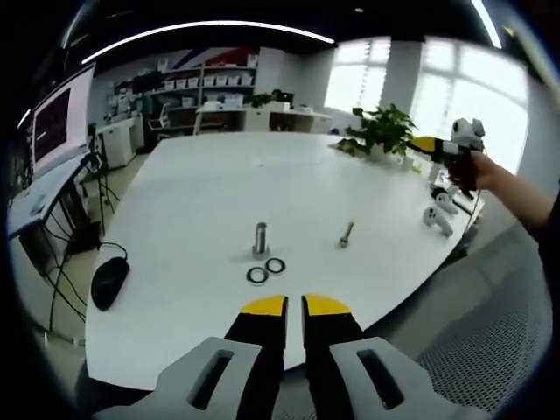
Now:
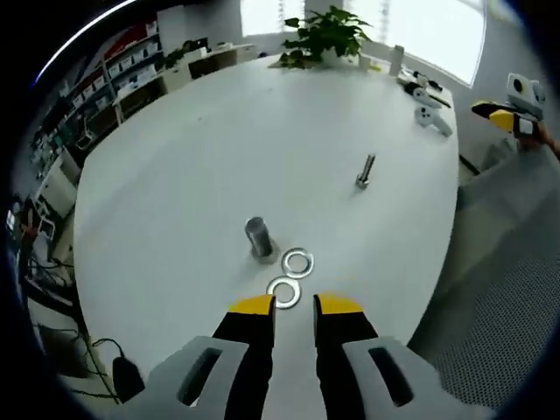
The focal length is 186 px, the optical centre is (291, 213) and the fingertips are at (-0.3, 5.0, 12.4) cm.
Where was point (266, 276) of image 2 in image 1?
[252, 265]
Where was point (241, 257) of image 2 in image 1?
[245, 249]
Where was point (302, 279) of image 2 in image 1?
[273, 275]
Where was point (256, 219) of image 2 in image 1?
[263, 223]
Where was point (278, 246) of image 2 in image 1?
[269, 251]
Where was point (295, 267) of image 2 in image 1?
[272, 268]
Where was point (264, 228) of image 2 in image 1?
[265, 229]
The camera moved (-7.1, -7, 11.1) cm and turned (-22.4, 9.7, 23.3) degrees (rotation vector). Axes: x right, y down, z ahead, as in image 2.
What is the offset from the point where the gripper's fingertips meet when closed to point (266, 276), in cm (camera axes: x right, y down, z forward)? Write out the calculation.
Same point in image 1: (252, 265)
Lens distortion: small
With the camera's turn undone = (252, 265) rotated by (22.4, -9.7, -23.3) degrees = (230, 211)
Parallax in y = 211 - 276 = -65 px
Pixels from centre = 211 - 213 = -2 px
Depth = (focal length * move down - pixels from centre * move ahead) / parallax = (186 * (-7) - (-2) * 11.1) / (-65) = (-1302 - (-22.2)) / (-65) = -1279.8 / (-65) = 19.7 cm
Right of the camera ≈ -2.8 cm
Down from the camera ≈ 7.1 cm
Offset = (right, down, depth) - fingertips = (-2.8, 7.1, 19.7) - (-0.3, 5.0, 12.4) = (-2.5, 2.1, 7.3) cm
Would the fingertips close on that exact spot? no
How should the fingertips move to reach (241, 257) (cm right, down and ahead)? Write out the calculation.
Same point in image 1: (245, 249)
Lens distortion: small
With the camera's turn undone = (245, 249) rotated by (22.4, -9.7, -23.3) degrees = (216, 200)
Parallax in y = 200 - 257 = -57 px
Pixels from centre = 200 - 213 = -13 px
Depth = (focal length * move down - pixels from centre * move ahead) / parallax = (186 * (-7) - (-13) * 11.1) / (-57) = (-1302 - (-144.3)) / (-57) = -1157.7 / (-57) = 20.3 cm
Right of the camera ≈ -5.7 cm
Down from the camera ≈ 5.1 cm
Offset = (right, down, depth) - fingertips = (-5.7, 5.1, 20.3) - (-0.3, 5.0, 12.4) = (-5.4, 0.1, 7.9) cm
Would the fingertips close on that exact spot? no
